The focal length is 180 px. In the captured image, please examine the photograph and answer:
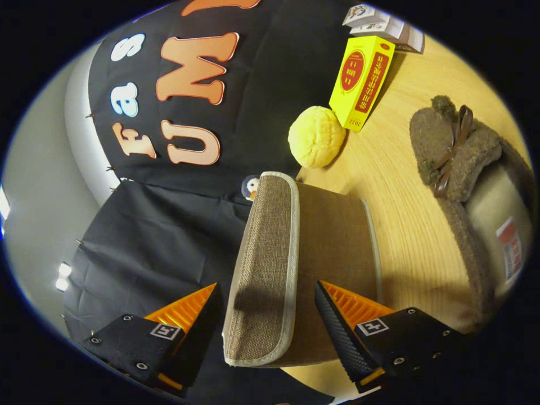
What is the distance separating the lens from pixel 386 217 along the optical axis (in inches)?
7.99

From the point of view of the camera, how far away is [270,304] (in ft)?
0.409

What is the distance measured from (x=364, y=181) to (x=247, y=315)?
0.277 metres

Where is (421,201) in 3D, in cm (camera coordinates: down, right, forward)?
(-0.4, 16.4, 15.0)

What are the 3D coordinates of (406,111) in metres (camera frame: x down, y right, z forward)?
(-0.162, 0.208, 0.188)

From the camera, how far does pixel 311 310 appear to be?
0.448 feet

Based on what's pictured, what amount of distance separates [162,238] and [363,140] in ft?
3.646

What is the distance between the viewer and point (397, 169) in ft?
0.666

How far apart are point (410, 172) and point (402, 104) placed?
14.7 cm

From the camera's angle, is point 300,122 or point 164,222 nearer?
point 300,122

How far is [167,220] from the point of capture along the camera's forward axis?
103.2cm

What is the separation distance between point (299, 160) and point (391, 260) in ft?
1.084

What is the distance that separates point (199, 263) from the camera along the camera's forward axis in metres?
0.907

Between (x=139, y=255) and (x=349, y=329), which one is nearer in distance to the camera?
(x=349, y=329)

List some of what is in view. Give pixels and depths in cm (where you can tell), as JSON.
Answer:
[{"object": "yellow carton", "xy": [361, 81]}, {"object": "black cloth wall", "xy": [156, 225], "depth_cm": 99.1}, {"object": "yellow round bun-shaped toy", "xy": [317, 136], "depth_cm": 36.3}, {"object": "storage box", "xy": [336, 242], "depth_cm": 19.6}, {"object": "wooden table", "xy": [397, 185], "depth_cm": 19.6}, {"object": "brown fuzzy slipper", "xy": [472, 169]}]

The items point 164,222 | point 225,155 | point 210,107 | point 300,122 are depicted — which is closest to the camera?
point 300,122

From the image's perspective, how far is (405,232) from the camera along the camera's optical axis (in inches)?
6.41

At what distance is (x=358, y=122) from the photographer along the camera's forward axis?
0.307m
